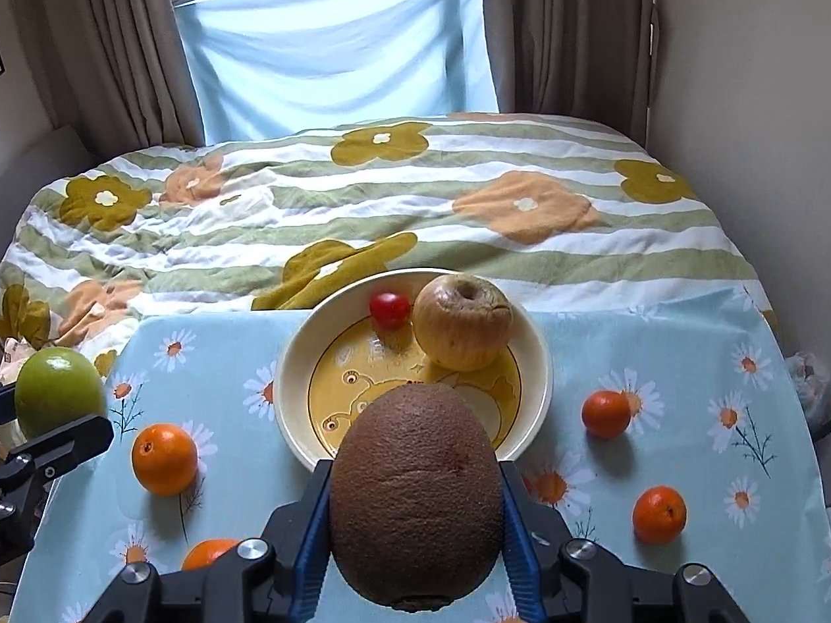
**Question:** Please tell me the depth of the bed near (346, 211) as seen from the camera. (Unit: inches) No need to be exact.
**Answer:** 31 in

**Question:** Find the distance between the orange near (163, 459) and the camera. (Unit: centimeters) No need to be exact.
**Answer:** 25 cm

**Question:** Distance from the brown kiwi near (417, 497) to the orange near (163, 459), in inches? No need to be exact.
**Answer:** 10 in

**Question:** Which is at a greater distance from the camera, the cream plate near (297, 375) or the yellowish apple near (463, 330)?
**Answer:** the cream plate

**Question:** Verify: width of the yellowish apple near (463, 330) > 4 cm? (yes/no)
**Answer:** yes

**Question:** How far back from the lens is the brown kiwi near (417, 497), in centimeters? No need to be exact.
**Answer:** 9 cm

